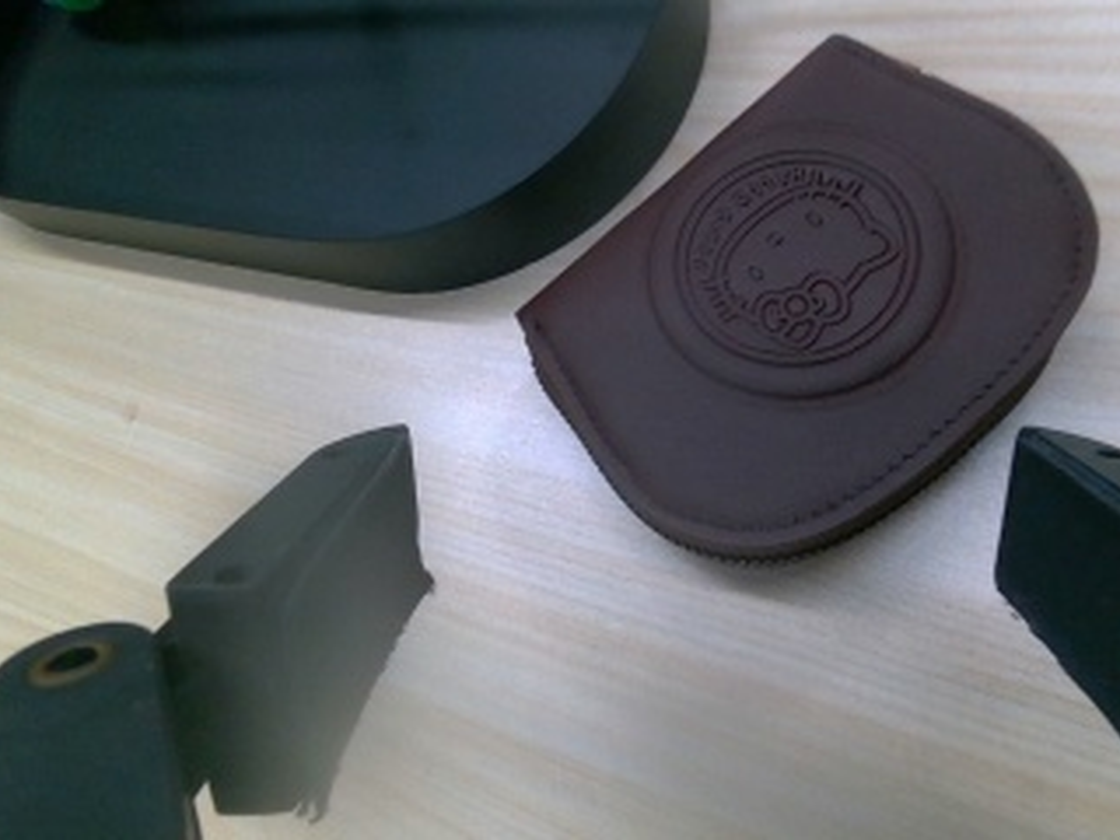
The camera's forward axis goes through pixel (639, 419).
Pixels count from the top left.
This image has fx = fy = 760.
- What are the coordinates, in inches, of the brown pouch in a camera-centered frame with axes x right, y down, z forward?
= (1.2, -0.7, 5.8)
- The camera defines the axes x right, y down, z forward. What's the position of the embossed round stamp relative to it in inches?
= (1.3, -1.3, 5.9)
